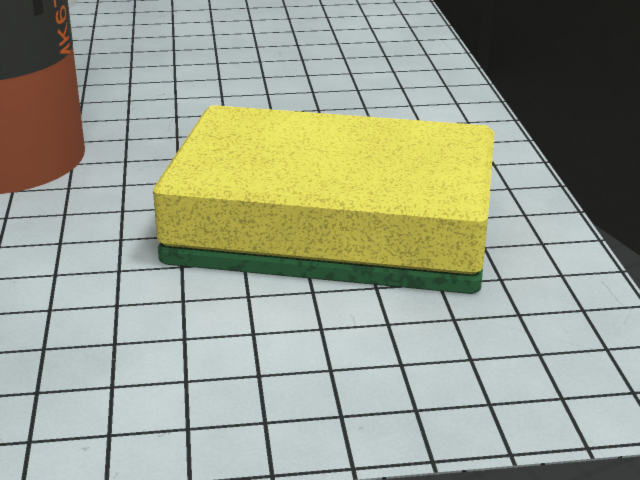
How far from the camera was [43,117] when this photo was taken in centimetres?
35.5

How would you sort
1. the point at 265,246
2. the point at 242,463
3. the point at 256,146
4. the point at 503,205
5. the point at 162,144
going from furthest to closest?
the point at 162,144 > the point at 503,205 > the point at 256,146 > the point at 265,246 > the point at 242,463

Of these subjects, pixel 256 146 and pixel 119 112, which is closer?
pixel 256 146

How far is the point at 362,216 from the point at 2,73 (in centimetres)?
12.8

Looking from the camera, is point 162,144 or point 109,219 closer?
point 109,219

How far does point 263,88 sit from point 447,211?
0.165m

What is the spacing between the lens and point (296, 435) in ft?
0.832

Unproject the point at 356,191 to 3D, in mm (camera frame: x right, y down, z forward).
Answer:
(10, -14, 304)

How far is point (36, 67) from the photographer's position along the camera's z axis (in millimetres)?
346

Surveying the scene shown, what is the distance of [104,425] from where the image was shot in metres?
0.256

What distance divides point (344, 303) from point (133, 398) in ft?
0.224

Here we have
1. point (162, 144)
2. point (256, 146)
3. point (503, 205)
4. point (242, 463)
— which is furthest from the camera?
point (162, 144)

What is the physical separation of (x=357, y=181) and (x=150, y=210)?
0.077m

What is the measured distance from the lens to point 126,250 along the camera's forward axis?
12.88 inches

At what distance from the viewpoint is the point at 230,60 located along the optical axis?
467mm

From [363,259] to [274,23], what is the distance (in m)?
0.233

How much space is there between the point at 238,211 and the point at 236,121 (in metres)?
0.051

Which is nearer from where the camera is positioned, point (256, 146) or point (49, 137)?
point (256, 146)

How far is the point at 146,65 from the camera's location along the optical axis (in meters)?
0.461

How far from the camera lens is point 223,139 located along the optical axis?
33.4 cm

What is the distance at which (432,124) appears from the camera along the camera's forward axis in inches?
13.57

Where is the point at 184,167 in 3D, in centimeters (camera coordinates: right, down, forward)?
(-4.0, -2.2, 31.7)

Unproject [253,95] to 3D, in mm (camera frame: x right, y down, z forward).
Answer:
(-27, -59, 433)
